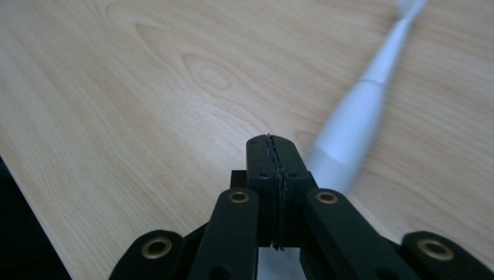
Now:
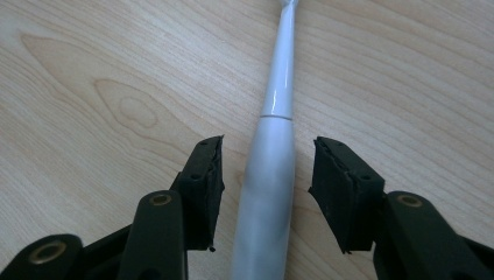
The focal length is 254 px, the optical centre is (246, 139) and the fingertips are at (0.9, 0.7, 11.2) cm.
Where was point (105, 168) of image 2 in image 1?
[176, 117]
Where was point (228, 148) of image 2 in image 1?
[290, 112]
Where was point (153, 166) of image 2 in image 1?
[219, 119]
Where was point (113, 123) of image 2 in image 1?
[192, 84]
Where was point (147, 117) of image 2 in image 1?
[221, 82]
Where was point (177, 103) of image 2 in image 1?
[249, 74]
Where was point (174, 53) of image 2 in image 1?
[253, 41]
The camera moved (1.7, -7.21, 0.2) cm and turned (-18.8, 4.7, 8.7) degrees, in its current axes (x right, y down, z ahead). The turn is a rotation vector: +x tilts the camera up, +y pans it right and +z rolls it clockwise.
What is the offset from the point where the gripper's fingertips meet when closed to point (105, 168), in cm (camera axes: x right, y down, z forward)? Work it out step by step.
Match in image 1: (176, 117)
Lens distortion: small
With the camera's turn undone = (176, 117) rotated by (18.8, -4.7, -8.7) degrees = (136, 40)
Parallax in y = 40 - 168 = -128 px
Pixels from centre = 40 - 139 = -99 px
Depth = (focal length * move down - pixels from centre * move ahead) / parallax = (254 * (-7.21) - (-99) * 0.2) / (-128) = (-1831.34 - (-19.8)) / (-128) = -1811.54 / (-128) = 14.2 cm
Right of the camera = (x - centre x) * depth / focal length = (105 - 246) * 14.2 / 254 = -7.9 cm
Down from the camera = (y - centre y) * depth / focal length = (168 - 139) * 14.2 / 254 = 1.6 cm
From the fingertips = (right, down, depth) - fingertips = (-7.9, 1.6, 14.2) - (0.9, 0.7, 11.2) = (-8.8, 0.9, 3.0) cm
Would the fingertips close on that exact spot? no
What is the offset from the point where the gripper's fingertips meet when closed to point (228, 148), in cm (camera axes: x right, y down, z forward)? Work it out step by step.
Match in image 1: (290, 112)
Lens distortion: small
With the camera's turn undone = (290, 112) rotated by (18.8, -4.7, -8.7) degrees = (260, 17)
Parallax in y = 17 - 148 = -131 px
Pixels from centre = 17 - 139 = -122 px
Depth = (focal length * move down - pixels from centre * move ahead) / parallax = (254 * (-7.21) - (-122) * 0.2) / (-131) = (-1831.34 - (-24.4)) / (-131) = -1806.94 / (-131) = 13.8 cm
Right of the camera = (x - centre x) * depth / focal length = (228 - 246) * 13.8 / 254 = -1.0 cm
Down from the camera = (y - centre y) * depth / focal length = (148 - 139) * 13.8 / 254 = 0.5 cm
From the fingertips = (right, down, depth) - fingertips = (-1.0, 0.5, 13.8) - (0.9, 0.7, 11.2) = (-1.9, -0.2, 2.6) cm
Would the fingertips close on that exact spot? no
